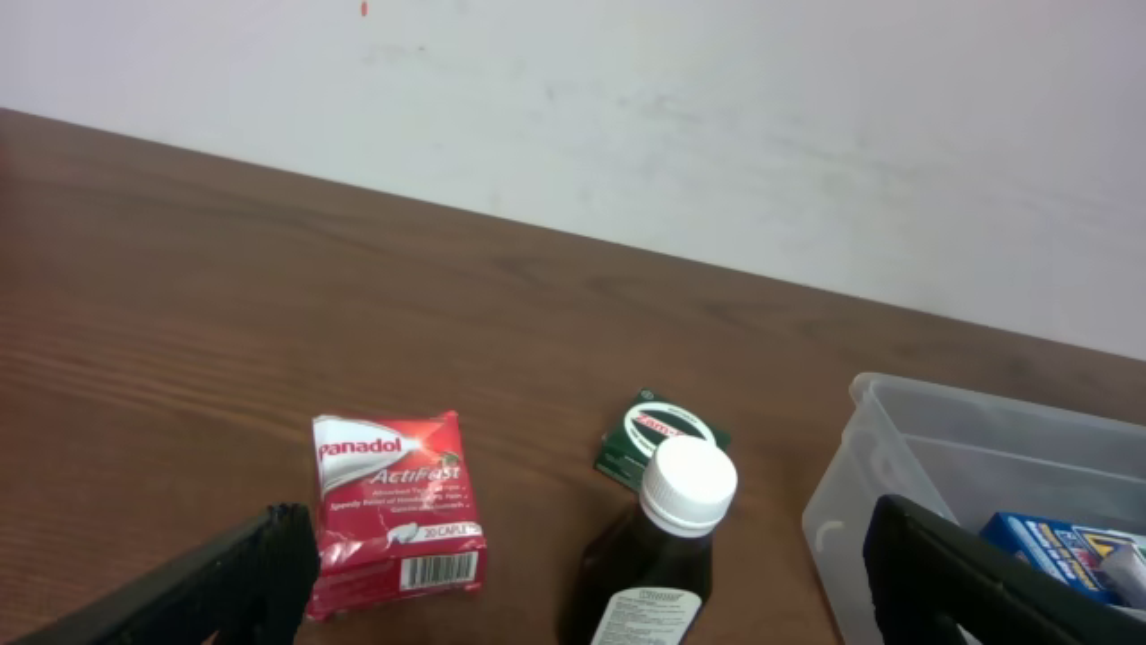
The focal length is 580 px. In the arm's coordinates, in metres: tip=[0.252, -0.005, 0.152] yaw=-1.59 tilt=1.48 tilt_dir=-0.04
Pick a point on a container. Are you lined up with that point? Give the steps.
Container: at (896, 468)
Going straight down, the gripper lands: below the image
Error right in the image ~ 0.162 m
Error up in the image ~ 0.121 m
Image right, in the arm's axes = (cos(yaw), sin(yaw)) = (cos(-1.59), sin(-1.59)) = (-0.019, -1.000)
Image up, in the arm's axes = (-sin(yaw), cos(yaw)) = (1.000, -0.019)
Move = error right * image right + error up * image up = 0.162 * (-0.019, -1.000) + 0.121 * (1.000, -0.019) = (0.118, -0.164) m
Goal = tip + move = (0.252, -0.005) + (0.118, -0.164) = (0.370, -0.169) m
Distance to move = sqrt(0.118**2 + (-0.164)**2) = 0.202 m
Lined up (within 0.02 m)? 0.202 >= 0.02, so no
